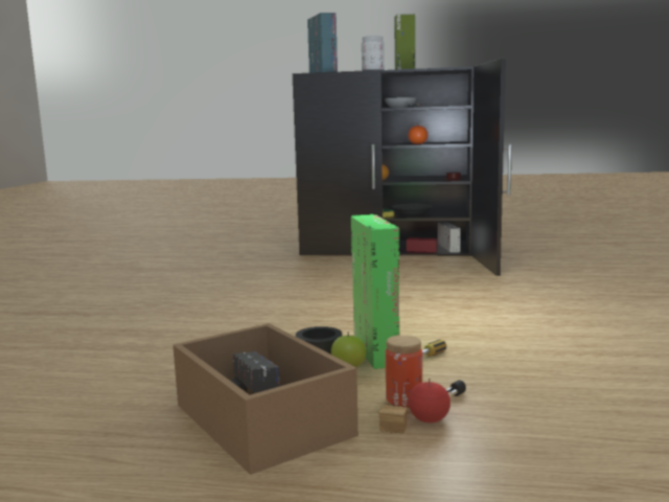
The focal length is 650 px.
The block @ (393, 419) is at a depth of 1.078 meters.
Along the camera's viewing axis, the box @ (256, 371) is 1.042 meters out.
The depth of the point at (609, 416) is 1.118 meters.
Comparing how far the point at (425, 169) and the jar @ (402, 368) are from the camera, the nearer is the jar @ (402, 368).
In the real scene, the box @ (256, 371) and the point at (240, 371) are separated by 0.114 meters, point to point.
